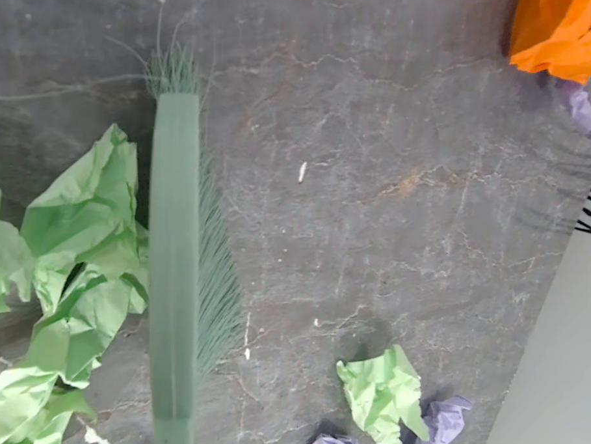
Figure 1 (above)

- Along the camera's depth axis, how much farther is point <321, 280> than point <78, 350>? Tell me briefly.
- 11.4 centimeters farther.
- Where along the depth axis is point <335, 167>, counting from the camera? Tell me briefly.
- Somewhere near 23.8 centimeters.
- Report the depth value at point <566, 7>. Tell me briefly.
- 28.9 centimeters or so.
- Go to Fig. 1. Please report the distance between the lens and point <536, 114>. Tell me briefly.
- Depth: 36.8 centimeters.
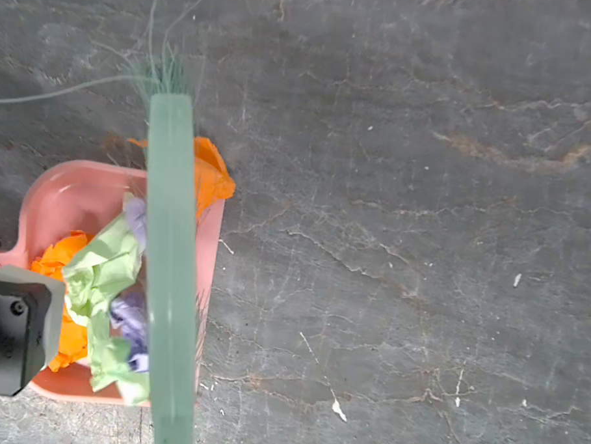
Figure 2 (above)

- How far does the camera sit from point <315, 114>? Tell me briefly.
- 31.8 centimeters, roughly.
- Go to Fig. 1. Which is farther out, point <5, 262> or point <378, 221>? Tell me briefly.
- Point <378, 221>, I'd say.
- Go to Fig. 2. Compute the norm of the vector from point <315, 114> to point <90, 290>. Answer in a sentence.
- They're about 18.6 centimeters apart.
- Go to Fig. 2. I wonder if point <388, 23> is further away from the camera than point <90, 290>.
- yep
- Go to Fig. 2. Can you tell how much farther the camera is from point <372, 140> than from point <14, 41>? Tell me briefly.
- 7.1 centimeters.
